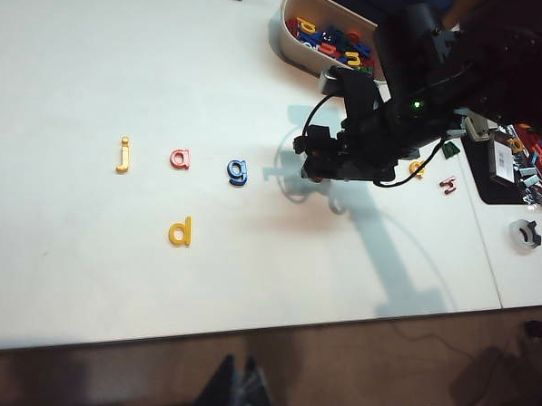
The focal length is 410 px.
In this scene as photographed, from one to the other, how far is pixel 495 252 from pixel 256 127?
402 mm

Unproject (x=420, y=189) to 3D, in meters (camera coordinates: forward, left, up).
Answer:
(0.604, -0.221, 0.019)

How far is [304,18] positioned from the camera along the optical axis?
2.057 feet

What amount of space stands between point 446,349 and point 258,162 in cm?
120.2

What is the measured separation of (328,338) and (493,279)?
74.4cm

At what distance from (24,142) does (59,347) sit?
207mm

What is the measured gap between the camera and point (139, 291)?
0.411m

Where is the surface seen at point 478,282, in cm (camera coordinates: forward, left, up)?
(58.0, -29.5, -11.3)

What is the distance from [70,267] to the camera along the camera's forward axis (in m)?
0.397

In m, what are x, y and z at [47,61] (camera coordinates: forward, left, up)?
(0.468, 0.248, 0.158)

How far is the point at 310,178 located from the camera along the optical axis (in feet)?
1.532

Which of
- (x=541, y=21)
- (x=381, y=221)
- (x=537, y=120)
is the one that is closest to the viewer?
(x=537, y=120)

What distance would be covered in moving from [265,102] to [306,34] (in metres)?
0.146

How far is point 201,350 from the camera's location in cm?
105.0

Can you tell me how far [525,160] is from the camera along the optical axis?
2.291 ft

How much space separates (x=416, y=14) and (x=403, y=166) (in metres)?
0.289

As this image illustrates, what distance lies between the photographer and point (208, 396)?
8.2 cm

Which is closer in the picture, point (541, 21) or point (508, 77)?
point (508, 77)

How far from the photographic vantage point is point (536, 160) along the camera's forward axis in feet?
2.329

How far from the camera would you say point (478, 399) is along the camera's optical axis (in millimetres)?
1366

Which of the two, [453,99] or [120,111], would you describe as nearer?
[453,99]

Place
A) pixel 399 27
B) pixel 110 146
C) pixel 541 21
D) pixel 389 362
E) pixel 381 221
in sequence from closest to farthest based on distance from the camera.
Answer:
pixel 399 27
pixel 110 146
pixel 381 221
pixel 541 21
pixel 389 362
